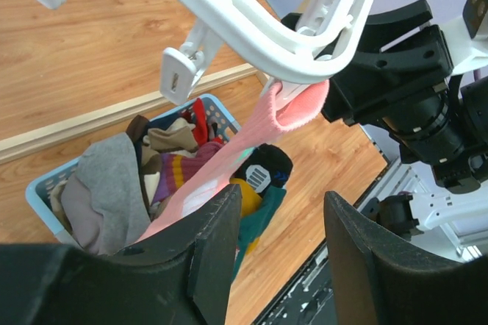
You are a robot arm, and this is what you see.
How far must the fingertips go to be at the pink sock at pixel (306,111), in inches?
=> 1.9
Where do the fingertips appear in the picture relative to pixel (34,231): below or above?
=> above
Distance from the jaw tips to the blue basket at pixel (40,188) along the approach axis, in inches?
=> 4.3
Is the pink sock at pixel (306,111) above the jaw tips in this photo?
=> yes
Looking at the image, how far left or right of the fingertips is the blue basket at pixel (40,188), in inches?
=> 11.0 left
